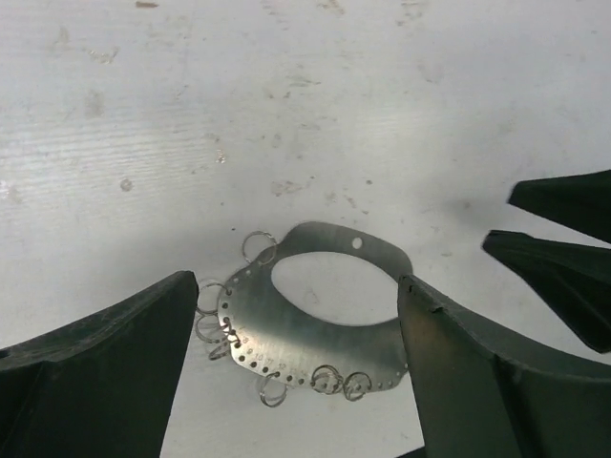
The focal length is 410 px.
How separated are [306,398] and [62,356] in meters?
0.249

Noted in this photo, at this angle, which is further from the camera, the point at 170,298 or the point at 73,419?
the point at 170,298

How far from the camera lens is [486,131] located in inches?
13.56

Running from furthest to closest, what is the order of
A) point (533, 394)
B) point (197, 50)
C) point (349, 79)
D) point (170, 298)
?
point (349, 79)
point (197, 50)
point (170, 298)
point (533, 394)

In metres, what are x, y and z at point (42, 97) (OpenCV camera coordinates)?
(-0.149, -0.074, 0.234)

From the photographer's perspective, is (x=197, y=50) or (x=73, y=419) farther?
(x=197, y=50)

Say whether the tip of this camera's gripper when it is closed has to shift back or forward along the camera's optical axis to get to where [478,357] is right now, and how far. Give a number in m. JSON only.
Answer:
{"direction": "back", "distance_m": 0.073}

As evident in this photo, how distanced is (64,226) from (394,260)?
225mm

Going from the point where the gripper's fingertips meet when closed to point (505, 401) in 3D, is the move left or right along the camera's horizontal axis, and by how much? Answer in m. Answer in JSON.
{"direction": "right", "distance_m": 0.036}

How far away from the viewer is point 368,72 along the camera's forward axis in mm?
304

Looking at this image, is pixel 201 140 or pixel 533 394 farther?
pixel 201 140

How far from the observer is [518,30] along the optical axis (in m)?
0.352

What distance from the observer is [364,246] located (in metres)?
0.309

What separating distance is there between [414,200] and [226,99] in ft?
0.522

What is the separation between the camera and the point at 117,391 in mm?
91

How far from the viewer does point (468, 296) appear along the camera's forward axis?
34.6cm

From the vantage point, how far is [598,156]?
394 millimetres

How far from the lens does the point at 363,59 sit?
302mm

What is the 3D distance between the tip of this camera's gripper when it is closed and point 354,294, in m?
0.166

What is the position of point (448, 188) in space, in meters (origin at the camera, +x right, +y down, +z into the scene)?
(0.116, -0.033, 0.333)

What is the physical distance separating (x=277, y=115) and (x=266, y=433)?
22.1 cm

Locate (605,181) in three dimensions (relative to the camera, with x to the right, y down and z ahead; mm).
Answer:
(149, -23, 201)

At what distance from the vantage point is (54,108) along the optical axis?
0.236m

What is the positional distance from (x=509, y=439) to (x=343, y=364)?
0.827 feet

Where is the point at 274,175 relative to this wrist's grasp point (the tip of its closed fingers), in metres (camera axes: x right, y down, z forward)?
(-0.017, -0.055, 0.133)

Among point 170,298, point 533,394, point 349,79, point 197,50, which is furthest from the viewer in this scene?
point 349,79

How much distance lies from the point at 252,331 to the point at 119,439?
0.629 ft
